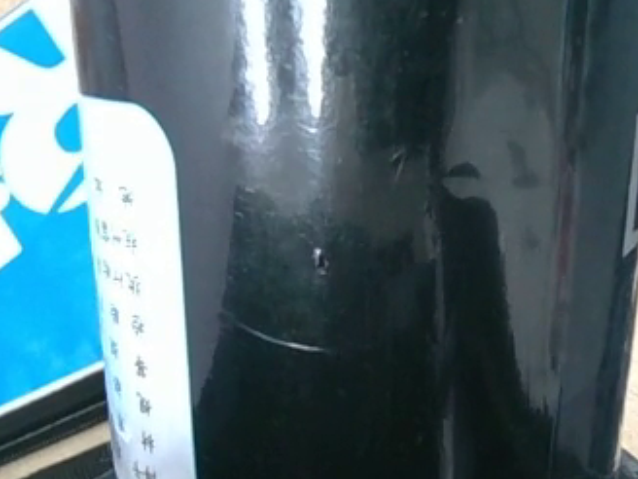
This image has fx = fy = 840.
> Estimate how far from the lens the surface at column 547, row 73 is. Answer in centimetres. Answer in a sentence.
From the lens, the surface at column 547, row 73 is about 7.1 centimetres away.
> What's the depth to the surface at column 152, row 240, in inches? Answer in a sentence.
Seen from the camera, the surface at column 152, row 240 lies at a depth of 3.1 inches.
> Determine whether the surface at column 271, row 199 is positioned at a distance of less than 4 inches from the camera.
yes
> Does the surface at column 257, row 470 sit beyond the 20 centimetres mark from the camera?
no
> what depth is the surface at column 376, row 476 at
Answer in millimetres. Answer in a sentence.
In camera coordinates, the surface at column 376, row 476 has a depth of 77 millimetres.
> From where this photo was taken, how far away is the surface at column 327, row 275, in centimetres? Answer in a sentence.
The surface at column 327, row 275 lies at roughly 7.3 centimetres from the camera.
